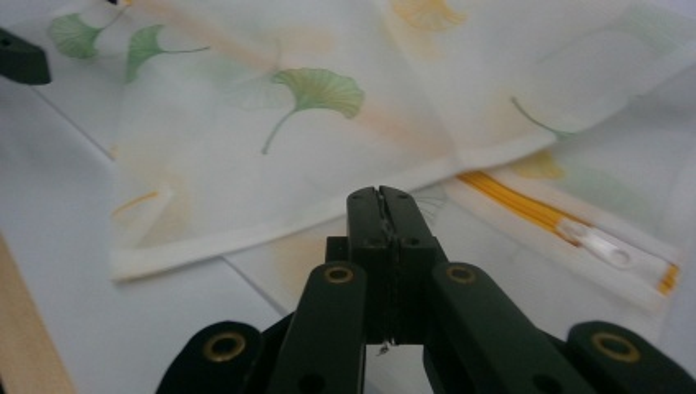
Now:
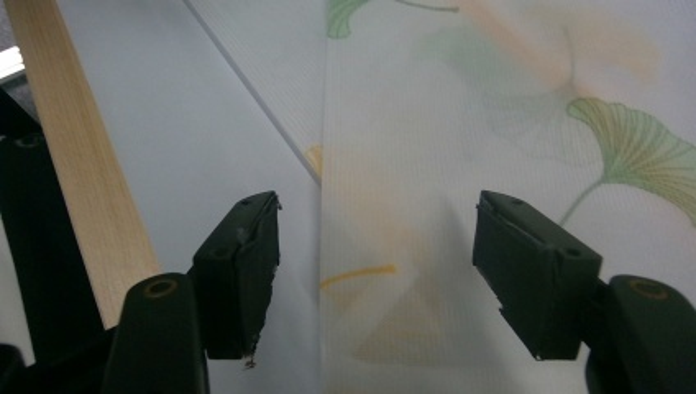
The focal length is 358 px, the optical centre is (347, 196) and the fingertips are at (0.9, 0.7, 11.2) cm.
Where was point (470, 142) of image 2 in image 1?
[212, 114]
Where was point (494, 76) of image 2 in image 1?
[230, 75]
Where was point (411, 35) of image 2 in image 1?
[179, 69]
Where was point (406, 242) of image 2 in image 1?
[165, 177]
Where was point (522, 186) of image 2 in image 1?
[243, 127]
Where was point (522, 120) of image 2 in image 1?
[245, 93]
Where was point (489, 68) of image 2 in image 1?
[228, 72]
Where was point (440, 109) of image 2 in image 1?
[195, 102]
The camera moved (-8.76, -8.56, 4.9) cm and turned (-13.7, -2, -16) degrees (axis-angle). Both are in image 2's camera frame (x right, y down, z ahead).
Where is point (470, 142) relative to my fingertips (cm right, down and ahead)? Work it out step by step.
Same point in image 1: (212, 114)
Lens distortion: small
With the camera's turn undone = (212, 114) rotated by (13.7, 2, 16) degrees = (256, -18)
Disparity in x = 256 − 470 = -214 px
Pixels from centre = 256 − 347 = -91 px
Depth = (focal length × move right − pixels from centre × move ahead) / disparity = (358 × (-8.76) − (-91) × 4.9) / (-214) = (-3136.08 − (-445.9)) / (-214) = -2690.18 / (-214) = 12.6 cm
Right of the camera = (x − centre x) × depth / focal length = (470 − 347) × 12.6 / 358 = 4.3 cm
Down from the camera = (y − centre y) × depth / focal length = (142 − 196) × 12.6 / 358 = -1.9 cm
Offset = (right, down, depth) − fingertips = (4.3, -1.9, 12.6) − (0.9, 0.7, 11.2) = (3.4, -2.6, 1.4) cm
Between the fingers? no
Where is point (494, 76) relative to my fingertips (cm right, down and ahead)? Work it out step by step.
Same point in image 1: (230, 75)
Lens distortion: small
With the camera's turn undone = (230, 75) rotated by (13.7, 2, 16) degrees = (284, -59)
Disparity in x = 284 − 494 = -210 px
Pixels from centre = 284 − 347 = -63 px
Depth = (focal length × move right − pixels from centre × move ahead) / disparity = (358 × (-8.76) − (-63) × 4.9) / (-210) = (-3136.08 − (-308.7)) / (-210) = -2827.38 / (-210) = 13.5 cm
Right of the camera = (x − centre x) × depth / focal length = (494 − 347) × 13.5 / 358 = 5.5 cm
Down from the camera = (y − centre y) × depth / focal length = (76 − 196) × 13.5 / 358 = -4.5 cm
Offset = (right, down, depth) − fingertips = (5.5, -4.5, 13.5) − (0.9, 0.7, 11.2) = (4.6, -5.2, 2.3) cm
Between the fingers? no
